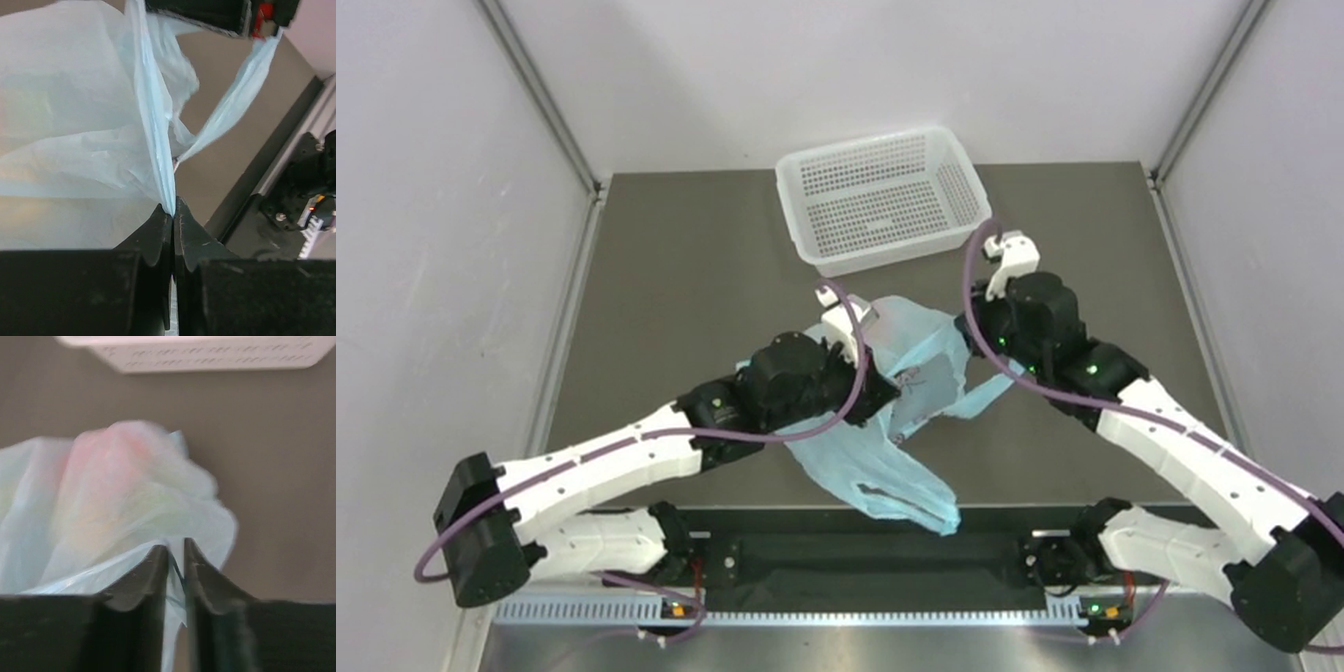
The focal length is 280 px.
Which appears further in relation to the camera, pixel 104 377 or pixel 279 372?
pixel 104 377

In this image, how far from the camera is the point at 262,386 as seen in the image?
353 millimetres

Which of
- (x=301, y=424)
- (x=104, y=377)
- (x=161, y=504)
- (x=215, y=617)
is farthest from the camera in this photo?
(x=104, y=377)

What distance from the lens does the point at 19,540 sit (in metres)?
0.344

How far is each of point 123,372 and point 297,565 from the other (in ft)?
1.162

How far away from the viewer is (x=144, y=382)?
398 millimetres

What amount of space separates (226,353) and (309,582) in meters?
0.280

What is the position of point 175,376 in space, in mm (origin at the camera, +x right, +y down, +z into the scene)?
(12, -181, 387)

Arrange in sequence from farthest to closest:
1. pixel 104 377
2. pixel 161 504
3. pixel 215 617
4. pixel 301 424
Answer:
pixel 104 377 > pixel 301 424 > pixel 161 504 > pixel 215 617

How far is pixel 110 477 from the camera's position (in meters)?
0.300

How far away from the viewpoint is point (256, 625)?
31 millimetres

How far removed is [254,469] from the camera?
1.091 ft

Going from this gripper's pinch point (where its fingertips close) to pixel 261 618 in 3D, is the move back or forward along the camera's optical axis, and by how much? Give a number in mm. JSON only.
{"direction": "back", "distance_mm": 117}

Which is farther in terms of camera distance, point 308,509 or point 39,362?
point 39,362

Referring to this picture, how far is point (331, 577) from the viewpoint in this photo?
0.942 feet

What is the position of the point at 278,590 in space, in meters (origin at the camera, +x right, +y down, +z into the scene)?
(0.123, 0.097, 0.299)

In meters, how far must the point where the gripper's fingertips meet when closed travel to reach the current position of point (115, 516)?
0.152

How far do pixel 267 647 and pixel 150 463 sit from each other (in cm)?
27.4

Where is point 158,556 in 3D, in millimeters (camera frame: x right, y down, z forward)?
(-4, 22, 113)

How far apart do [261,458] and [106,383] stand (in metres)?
0.254

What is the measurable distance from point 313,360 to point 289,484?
153mm

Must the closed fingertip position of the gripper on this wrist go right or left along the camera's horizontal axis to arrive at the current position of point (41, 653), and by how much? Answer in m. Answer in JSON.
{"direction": "left", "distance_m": 0.018}

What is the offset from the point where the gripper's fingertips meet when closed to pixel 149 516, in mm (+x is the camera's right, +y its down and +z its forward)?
(-23, -9, 133)

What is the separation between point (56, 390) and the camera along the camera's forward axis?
436mm

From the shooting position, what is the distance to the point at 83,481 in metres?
0.315

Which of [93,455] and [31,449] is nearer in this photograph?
[93,455]
